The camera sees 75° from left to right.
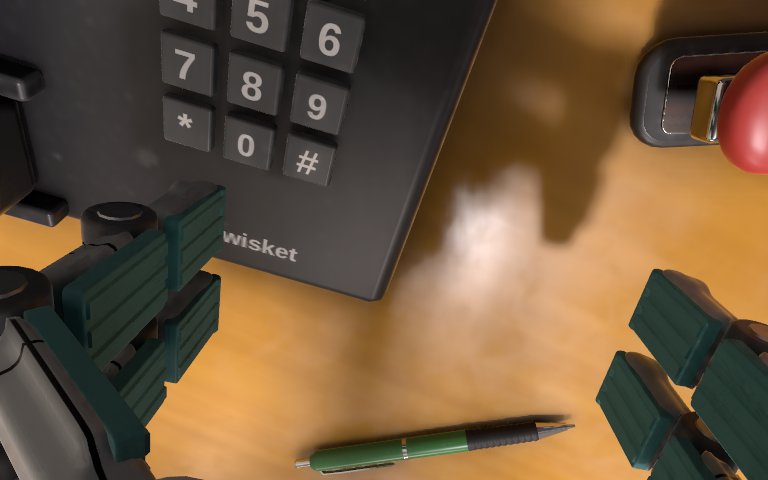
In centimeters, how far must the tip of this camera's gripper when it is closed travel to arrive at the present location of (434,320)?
8.2

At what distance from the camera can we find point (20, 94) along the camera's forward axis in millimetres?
151

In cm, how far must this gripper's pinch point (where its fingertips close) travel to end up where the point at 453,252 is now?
6.8

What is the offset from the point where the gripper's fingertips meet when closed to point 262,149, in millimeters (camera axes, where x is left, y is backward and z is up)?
(51, -12, 47)

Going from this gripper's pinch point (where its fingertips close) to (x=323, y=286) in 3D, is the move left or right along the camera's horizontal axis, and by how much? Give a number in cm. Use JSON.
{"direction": "left", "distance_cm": 3.6}

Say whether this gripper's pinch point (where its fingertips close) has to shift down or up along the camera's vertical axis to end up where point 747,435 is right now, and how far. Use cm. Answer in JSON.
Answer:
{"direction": "down", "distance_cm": 2.1}

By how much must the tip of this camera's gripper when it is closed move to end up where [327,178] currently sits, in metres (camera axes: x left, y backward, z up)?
(0.030, -0.016, 0.038)

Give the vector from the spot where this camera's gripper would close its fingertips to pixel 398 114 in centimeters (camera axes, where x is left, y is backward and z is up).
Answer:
(0.7, -0.2, 5.5)

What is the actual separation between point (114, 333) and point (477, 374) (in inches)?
7.00

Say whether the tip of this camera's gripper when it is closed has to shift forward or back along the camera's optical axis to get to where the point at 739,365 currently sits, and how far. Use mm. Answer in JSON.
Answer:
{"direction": "back", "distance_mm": 46}

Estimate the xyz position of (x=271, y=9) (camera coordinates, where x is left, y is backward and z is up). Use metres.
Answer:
(0.030, -0.132, 0.061)

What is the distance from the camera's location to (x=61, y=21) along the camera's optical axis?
5.75 inches

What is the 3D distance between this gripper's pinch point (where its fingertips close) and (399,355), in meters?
0.095

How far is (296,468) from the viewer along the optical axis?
26.7 centimetres

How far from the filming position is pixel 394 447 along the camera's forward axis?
24.7cm

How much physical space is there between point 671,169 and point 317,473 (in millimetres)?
225

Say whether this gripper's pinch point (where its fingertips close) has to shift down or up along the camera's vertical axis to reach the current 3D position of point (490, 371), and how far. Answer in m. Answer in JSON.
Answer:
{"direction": "down", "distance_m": 0.045}

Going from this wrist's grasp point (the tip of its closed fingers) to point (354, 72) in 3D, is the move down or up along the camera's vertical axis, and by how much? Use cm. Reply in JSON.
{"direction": "up", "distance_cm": 6.6}

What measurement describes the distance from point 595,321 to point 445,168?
0.320 feet

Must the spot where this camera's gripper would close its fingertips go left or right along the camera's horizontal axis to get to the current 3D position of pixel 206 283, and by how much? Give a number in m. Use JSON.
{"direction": "left", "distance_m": 0.062}
